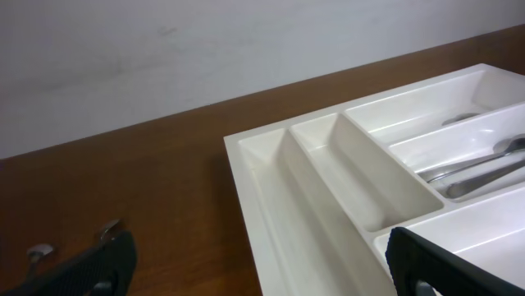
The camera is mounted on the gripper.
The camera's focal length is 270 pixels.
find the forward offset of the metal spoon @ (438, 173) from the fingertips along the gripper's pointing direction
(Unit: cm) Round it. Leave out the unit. 20
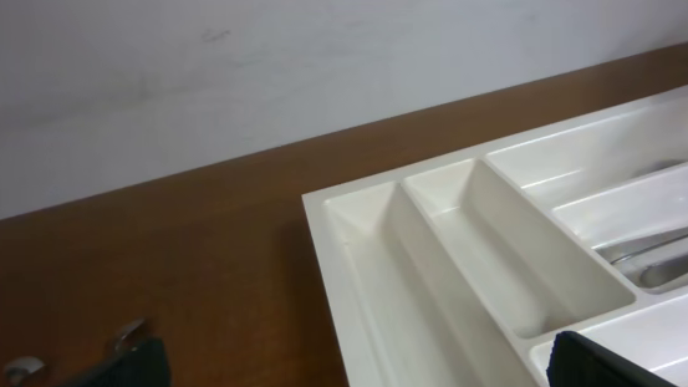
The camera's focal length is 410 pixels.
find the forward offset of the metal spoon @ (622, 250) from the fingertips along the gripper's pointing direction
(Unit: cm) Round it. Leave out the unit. 20
